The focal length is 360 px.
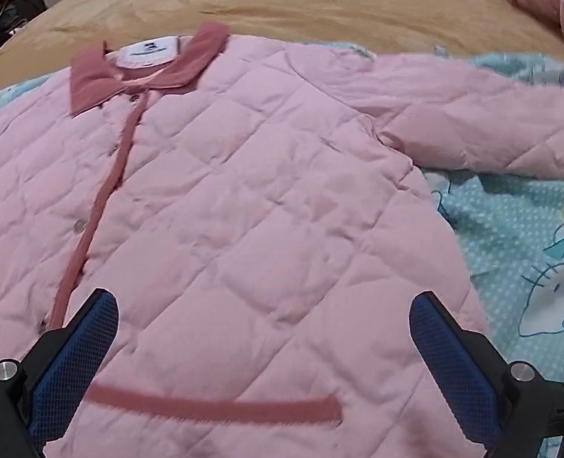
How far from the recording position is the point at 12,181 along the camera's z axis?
29.0 cm

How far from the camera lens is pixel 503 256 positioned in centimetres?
21.5

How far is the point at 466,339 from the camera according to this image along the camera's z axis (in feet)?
0.276

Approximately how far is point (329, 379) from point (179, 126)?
9.91 inches

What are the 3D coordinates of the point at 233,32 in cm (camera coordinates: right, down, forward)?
(-7.6, -31.6, 51.7)

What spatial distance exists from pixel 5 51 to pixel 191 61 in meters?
0.841

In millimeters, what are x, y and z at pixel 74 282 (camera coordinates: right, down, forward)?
(-144, 40, 221)

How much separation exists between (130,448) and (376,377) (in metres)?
0.127

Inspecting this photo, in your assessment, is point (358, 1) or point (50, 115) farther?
point (358, 1)

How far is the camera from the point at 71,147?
1.020 feet

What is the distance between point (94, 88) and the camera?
0.372 meters

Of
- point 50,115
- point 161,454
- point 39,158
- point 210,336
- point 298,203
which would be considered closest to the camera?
point 161,454

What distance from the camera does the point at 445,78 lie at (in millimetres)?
299

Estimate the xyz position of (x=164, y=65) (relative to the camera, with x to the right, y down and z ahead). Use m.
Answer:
(-0.146, -0.202, 0.399)

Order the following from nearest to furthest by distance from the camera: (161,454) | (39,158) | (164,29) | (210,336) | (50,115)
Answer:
1. (161,454)
2. (210,336)
3. (39,158)
4. (50,115)
5. (164,29)

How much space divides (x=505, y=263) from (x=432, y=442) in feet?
0.437

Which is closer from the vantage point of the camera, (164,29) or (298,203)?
(298,203)

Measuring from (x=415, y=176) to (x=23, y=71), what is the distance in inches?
30.65

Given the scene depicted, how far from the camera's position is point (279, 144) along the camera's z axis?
27.6 centimetres

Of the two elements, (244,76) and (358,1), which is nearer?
(244,76)

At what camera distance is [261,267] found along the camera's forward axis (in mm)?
214

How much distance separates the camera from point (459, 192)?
0.851ft

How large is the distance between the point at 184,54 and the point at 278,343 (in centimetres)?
36.5
